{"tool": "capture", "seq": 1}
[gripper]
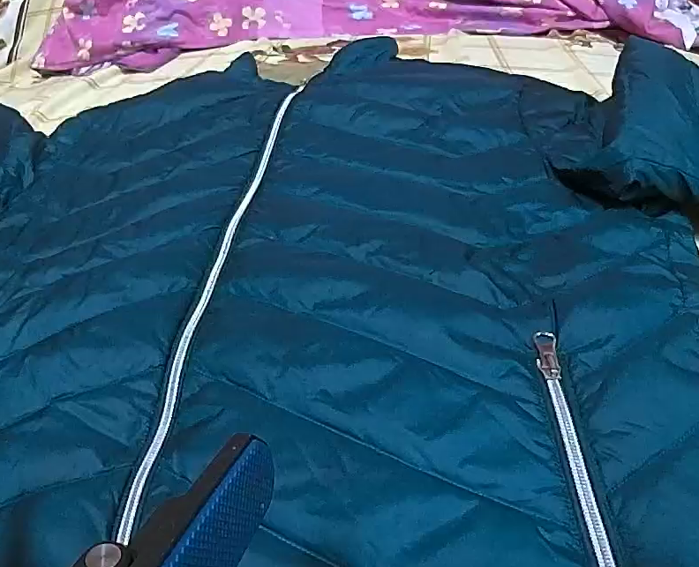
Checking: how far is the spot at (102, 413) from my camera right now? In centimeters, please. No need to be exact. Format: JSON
{"answer_cm": 23}
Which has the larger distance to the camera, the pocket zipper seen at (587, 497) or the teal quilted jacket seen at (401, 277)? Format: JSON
{"answer": "teal quilted jacket"}
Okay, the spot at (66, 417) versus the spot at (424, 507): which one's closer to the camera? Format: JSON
{"answer": "spot at (424, 507)"}
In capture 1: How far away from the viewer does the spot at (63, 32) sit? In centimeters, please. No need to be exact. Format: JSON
{"answer_cm": 79}
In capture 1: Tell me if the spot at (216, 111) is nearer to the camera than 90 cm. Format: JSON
{"answer": true}
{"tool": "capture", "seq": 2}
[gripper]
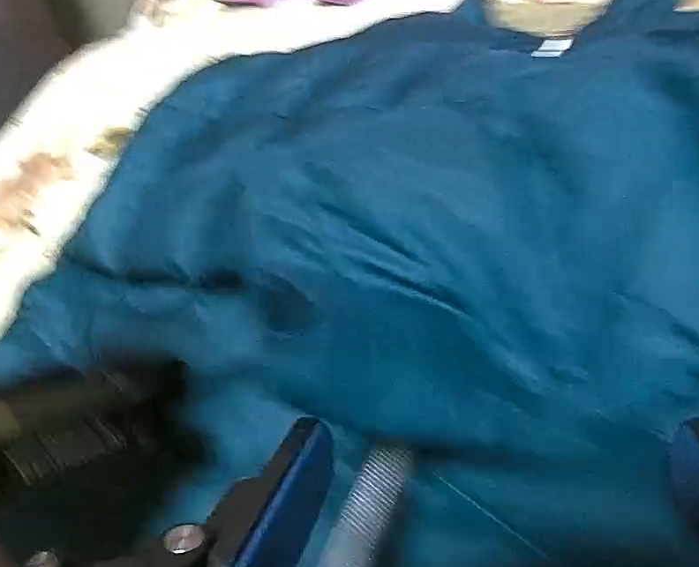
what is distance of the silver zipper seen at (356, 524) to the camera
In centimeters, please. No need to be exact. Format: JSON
{"answer_cm": 15}
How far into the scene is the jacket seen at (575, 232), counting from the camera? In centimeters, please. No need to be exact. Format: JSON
{"answer_cm": 15}
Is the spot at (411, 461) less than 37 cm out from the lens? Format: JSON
{"answer": true}
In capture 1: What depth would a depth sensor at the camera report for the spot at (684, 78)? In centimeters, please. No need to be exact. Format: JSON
{"answer_cm": 34}
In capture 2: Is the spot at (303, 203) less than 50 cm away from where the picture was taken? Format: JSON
{"answer": true}
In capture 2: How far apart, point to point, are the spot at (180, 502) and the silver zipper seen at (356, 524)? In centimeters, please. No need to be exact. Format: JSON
{"answer_cm": 6}
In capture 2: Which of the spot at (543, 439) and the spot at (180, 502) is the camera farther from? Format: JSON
{"answer": "spot at (180, 502)"}
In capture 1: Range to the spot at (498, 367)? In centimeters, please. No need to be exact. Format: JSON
{"answer_cm": 23}
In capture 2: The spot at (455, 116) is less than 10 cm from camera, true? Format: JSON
{"answer": false}
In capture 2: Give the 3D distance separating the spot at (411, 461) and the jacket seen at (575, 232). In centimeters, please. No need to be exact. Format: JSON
{"answer_cm": 8}
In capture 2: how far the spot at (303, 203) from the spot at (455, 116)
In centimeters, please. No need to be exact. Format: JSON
{"answer_cm": 6}
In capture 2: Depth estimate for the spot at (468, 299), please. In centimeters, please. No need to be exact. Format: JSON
{"answer_cm": 17}
